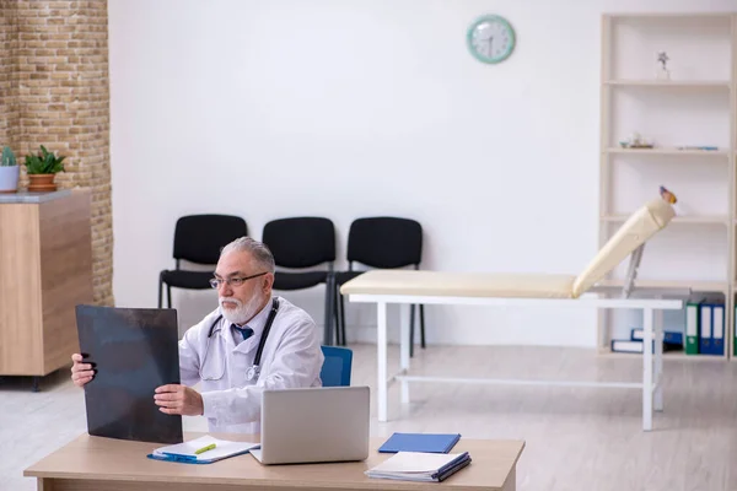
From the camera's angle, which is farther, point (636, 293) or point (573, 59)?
point (573, 59)

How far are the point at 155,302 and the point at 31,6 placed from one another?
7.28 feet

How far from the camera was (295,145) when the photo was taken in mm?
11959

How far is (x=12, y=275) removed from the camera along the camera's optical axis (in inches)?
385

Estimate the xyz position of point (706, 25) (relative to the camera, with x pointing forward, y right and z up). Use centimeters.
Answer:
(1100, 208, 136)

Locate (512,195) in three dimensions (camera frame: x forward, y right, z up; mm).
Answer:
(11564, 934, 322)

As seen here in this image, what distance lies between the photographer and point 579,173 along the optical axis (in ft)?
37.4

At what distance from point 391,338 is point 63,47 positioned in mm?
2906

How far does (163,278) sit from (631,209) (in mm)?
3029

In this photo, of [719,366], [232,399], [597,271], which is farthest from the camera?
[719,366]

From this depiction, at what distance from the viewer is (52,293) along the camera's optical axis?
997cm

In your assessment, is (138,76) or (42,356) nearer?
(42,356)

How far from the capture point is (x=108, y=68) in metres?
12.2

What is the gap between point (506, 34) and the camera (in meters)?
11.4

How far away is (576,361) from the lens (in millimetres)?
10954

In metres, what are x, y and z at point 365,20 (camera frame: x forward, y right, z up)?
(11.65, -0.02, 1.47)

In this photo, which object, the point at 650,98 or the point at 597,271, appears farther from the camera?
the point at 650,98

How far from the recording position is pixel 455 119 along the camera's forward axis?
11.6 m

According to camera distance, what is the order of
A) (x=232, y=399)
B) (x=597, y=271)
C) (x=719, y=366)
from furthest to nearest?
(x=719, y=366)
(x=597, y=271)
(x=232, y=399)

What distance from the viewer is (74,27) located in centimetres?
1160

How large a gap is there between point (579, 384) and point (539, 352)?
98.5 inches

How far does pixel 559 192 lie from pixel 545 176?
135 millimetres

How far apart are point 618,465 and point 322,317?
15.2 feet
